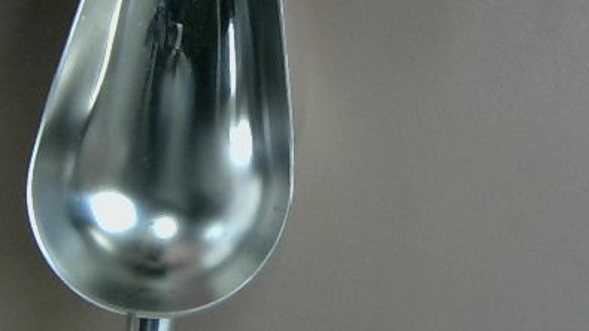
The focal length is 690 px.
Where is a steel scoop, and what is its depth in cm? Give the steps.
Pixel: (161, 151)
Endpoints: (33, 150), (287, 213)
Apparent span = sqrt((287 - 33)**2 + (213 - 150)**2) = 262 px
Actual span ~ 9.7 cm
Distance from the camera = focal length * actual span / apparent span = 690 * 9.7 / 262 = 25.5 cm
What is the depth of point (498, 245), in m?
0.316
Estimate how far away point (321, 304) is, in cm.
31.6
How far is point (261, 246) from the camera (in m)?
0.267
